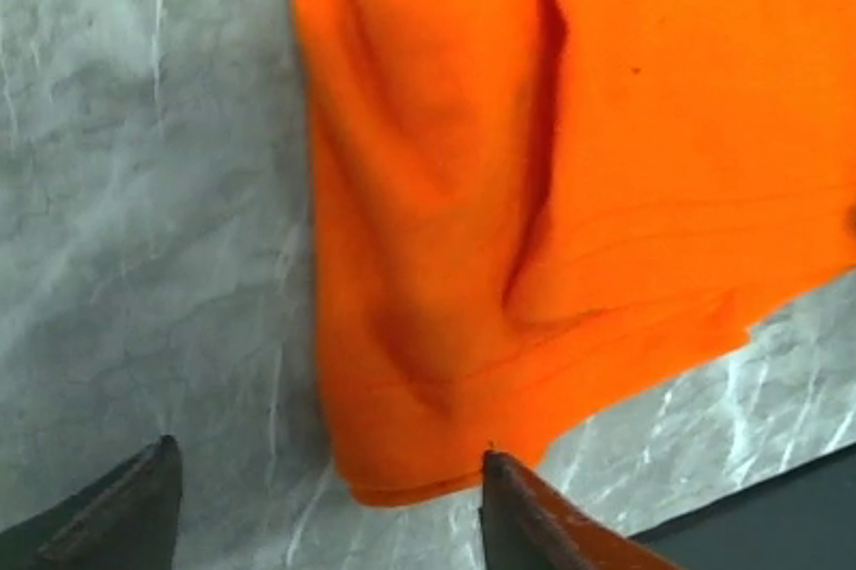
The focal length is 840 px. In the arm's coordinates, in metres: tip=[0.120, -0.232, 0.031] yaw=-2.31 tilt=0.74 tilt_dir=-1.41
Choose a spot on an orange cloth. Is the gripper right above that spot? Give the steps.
Orange cloth: at (625, 86)
Where the gripper would land: (277, 421)
Gap right in the picture ≈ 0.067 m
Gap up in the picture ≈ 0.064 m
Picture right, in the arm's axes = (cos(yaw), sin(yaw)) = (cos(-2.31), sin(-2.31)) = (-0.674, -0.739)
Picture up, in the arm's axes = (-sin(yaw), cos(yaw)) = (0.739, -0.674)
Move = gap right * picture right + gap up * picture up = 0.067 * (-0.674, -0.739) + 0.064 * (0.739, -0.674) = (0.002, -0.093) m
Target = tip + move = (0.120, -0.232) + (0.002, -0.093) = (0.122, -0.325) m
Length of the move = sqrt(0.002^2 + (-0.093)^2) = 0.093 m
Lined up (within 0.02 m)? 0.093 >= 0.02, so no
